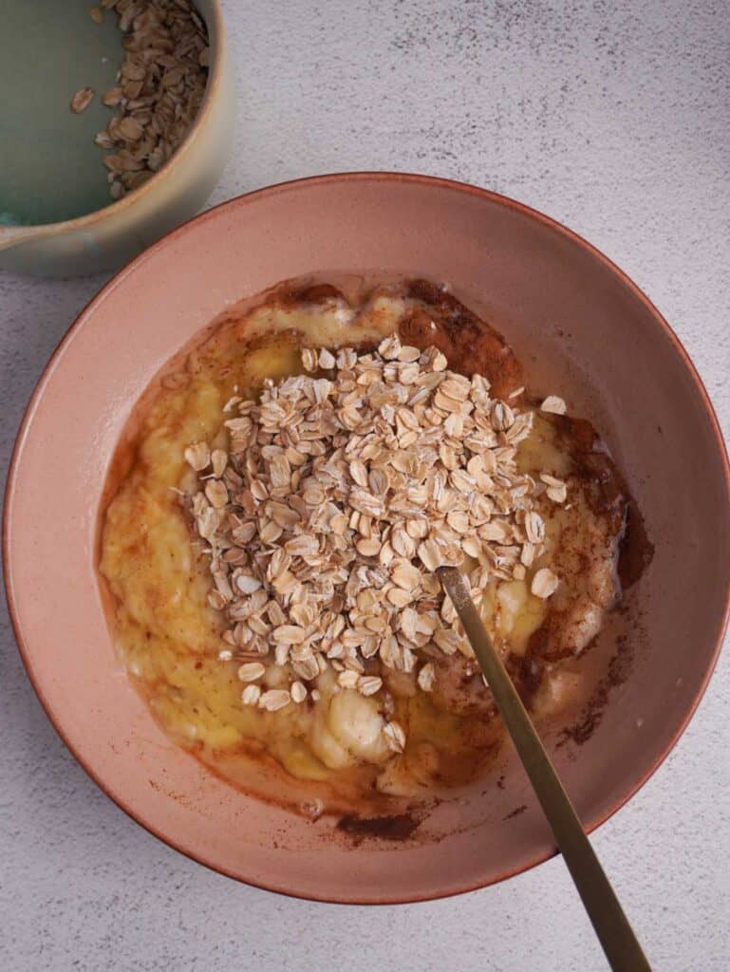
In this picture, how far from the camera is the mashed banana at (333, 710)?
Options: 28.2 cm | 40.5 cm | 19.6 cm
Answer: 40.5 cm
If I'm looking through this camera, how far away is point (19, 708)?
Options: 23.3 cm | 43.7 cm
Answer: 43.7 cm
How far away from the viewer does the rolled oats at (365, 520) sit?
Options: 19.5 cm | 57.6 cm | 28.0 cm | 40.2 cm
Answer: 40.2 cm
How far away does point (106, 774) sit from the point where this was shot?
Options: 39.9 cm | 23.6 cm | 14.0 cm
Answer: 39.9 cm
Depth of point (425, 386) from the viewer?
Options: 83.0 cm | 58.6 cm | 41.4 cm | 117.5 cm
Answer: 41.4 cm
